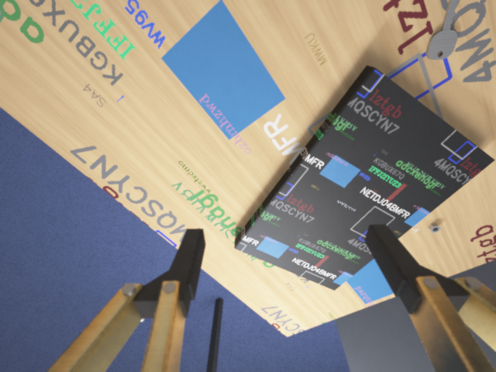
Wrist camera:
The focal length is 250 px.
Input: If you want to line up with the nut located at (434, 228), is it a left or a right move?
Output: From what I can see, right.
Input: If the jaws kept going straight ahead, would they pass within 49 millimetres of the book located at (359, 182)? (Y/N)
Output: N
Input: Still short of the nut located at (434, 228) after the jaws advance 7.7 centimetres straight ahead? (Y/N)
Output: Y
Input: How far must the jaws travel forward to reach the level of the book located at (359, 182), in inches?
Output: About 4.3 inches along the axis.
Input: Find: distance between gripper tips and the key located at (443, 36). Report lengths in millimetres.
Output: The fingertips are 194 millimetres from the key located at (443, 36).
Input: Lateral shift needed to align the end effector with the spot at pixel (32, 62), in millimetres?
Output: About 190 millimetres left, I think.
